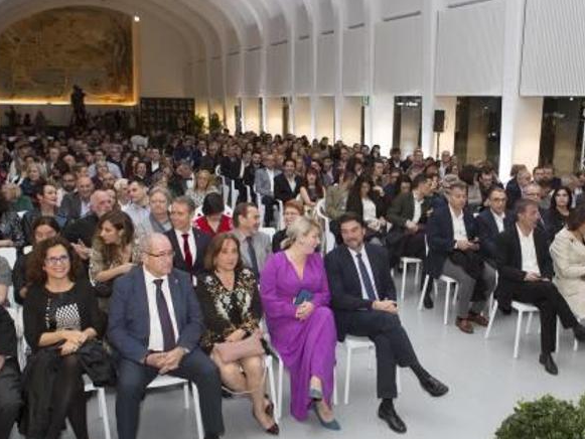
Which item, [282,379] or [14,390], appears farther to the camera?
[282,379]

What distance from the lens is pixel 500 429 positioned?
9.07ft

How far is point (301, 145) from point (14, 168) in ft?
20.7

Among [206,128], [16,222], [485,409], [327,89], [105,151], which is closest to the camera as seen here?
[485,409]

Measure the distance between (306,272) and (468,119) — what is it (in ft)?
34.8

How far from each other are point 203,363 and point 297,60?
20292 mm

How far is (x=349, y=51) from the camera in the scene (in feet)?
61.5

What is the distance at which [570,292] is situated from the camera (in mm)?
5375

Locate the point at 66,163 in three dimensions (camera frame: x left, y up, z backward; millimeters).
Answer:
(3334, 833, -9895)

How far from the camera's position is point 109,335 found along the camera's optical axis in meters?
3.97

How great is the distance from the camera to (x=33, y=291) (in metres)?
3.96

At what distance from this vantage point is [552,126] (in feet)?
38.4

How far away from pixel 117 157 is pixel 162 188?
23.6ft

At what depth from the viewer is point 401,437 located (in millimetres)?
4085

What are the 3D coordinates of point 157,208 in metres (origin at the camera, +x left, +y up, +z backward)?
(1.19, 0.09, -5.82)

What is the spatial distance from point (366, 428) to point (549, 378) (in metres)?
1.74

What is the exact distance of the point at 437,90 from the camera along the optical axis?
14.1 meters

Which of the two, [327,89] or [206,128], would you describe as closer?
[327,89]

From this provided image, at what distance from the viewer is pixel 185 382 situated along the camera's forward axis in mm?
4120

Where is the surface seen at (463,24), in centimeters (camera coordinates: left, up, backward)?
(-350, 399, -1286)

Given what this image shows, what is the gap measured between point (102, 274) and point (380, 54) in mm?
13310

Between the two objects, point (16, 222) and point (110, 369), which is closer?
point (110, 369)

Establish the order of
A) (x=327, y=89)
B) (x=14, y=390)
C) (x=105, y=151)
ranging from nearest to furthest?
(x=14, y=390)
(x=105, y=151)
(x=327, y=89)
